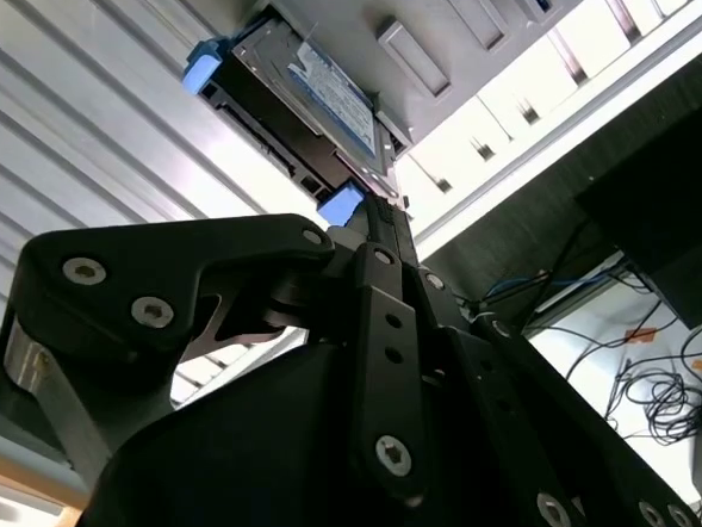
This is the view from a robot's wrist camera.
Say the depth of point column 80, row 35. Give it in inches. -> 12.1 inches
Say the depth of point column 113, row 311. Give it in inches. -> 2.8 inches
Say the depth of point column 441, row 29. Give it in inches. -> 11.7 inches
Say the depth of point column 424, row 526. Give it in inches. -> 2.5 inches
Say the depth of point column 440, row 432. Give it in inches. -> 3.2 inches
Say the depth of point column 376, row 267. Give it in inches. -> 4.5 inches
